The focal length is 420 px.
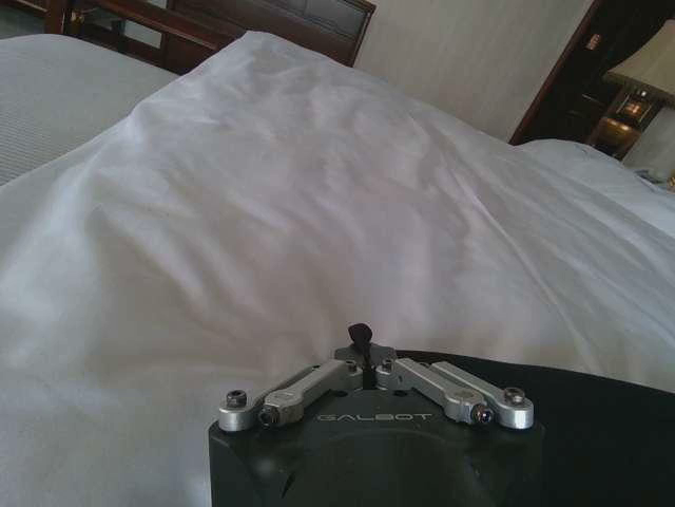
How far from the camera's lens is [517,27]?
3081 millimetres

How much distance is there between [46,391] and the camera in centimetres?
12.9

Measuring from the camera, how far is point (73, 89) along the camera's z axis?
80.9 centimetres

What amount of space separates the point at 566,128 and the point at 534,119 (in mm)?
255

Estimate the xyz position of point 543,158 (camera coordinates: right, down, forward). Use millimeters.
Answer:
(708, -347, 1439)

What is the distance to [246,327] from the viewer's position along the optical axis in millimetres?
202

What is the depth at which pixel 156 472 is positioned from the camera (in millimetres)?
129

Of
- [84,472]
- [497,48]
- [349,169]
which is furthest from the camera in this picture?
[497,48]

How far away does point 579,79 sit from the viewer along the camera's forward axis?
123.67 inches

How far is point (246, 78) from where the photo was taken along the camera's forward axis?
2.234 ft

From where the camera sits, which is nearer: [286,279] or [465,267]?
[286,279]

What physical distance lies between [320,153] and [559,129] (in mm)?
3465

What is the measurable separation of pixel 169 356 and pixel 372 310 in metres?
0.13

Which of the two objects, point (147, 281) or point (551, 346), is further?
point (551, 346)

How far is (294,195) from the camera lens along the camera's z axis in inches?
13.34

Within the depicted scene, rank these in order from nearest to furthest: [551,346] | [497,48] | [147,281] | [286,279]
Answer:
[147,281], [286,279], [551,346], [497,48]

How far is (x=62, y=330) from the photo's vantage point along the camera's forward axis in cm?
15.3

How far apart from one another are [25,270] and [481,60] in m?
3.58

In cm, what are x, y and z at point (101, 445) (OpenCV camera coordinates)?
(-7.3, 5.7, 12.6)

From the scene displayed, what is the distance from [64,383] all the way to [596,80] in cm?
384.2

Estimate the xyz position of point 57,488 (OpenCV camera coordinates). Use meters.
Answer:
(-0.077, 0.062, 0.112)

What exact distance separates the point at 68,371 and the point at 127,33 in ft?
11.03
